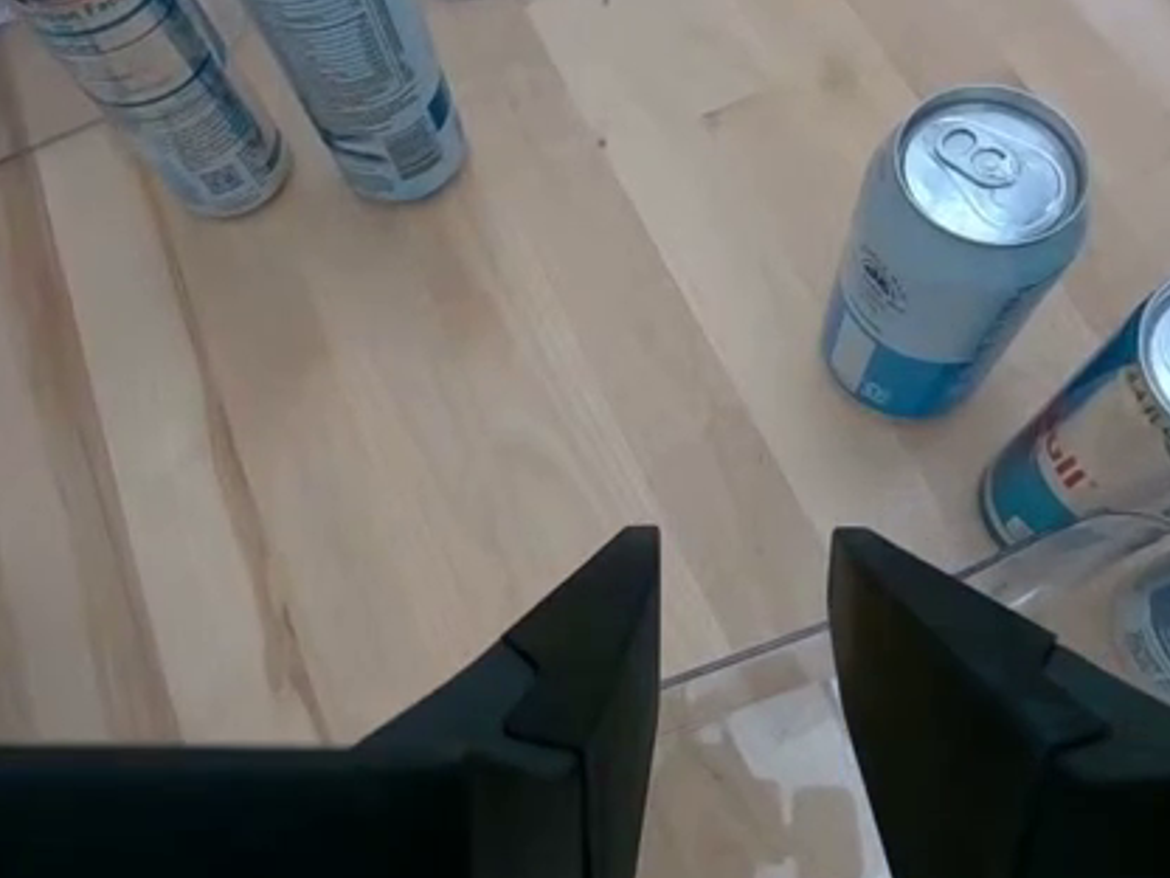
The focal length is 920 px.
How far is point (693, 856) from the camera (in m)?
0.297
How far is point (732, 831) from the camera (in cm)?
30.0
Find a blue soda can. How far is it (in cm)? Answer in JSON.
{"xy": [974, 195], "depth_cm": 24.9}
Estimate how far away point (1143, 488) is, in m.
0.239
